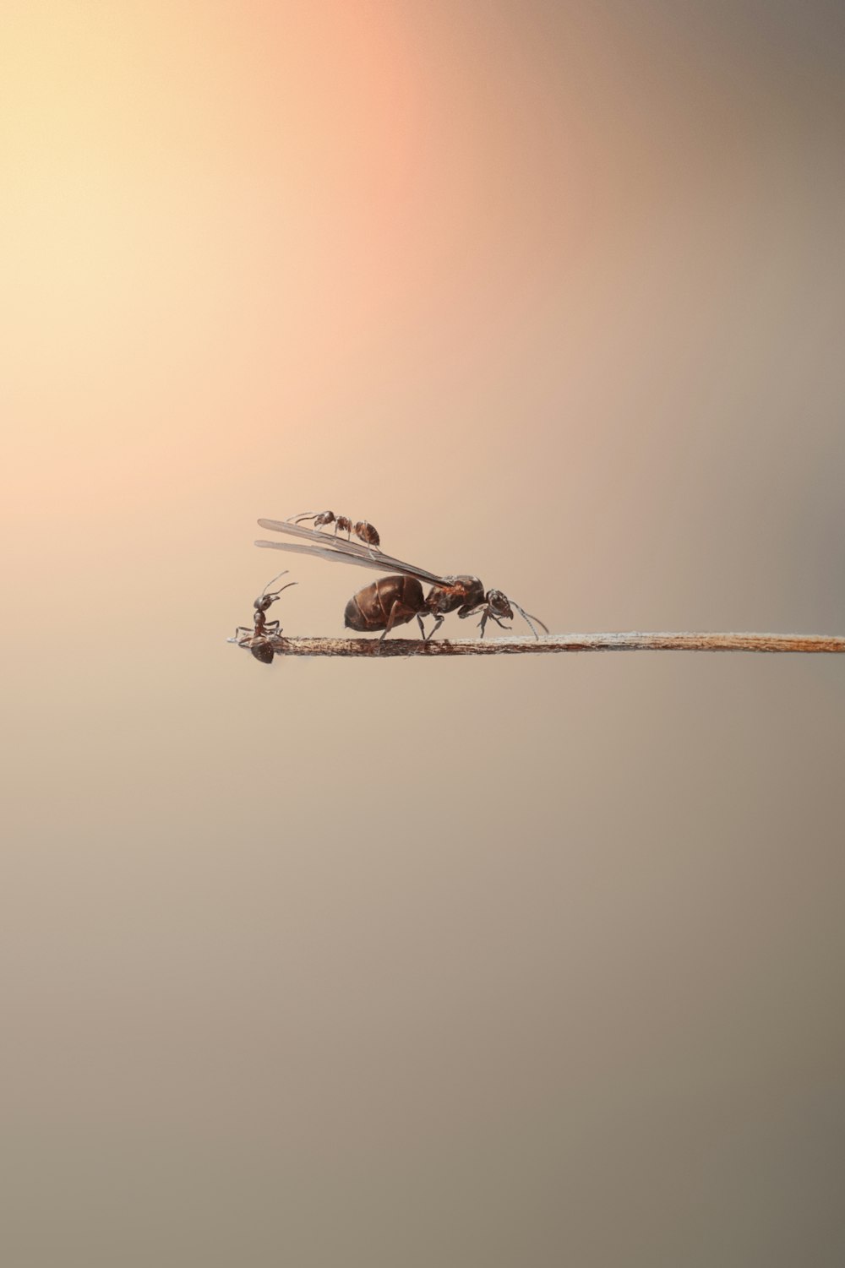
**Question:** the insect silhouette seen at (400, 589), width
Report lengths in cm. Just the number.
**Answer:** 0.4

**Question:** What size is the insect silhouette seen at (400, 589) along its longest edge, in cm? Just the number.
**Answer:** 1.5

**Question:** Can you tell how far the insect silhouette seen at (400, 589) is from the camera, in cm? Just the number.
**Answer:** 7.3

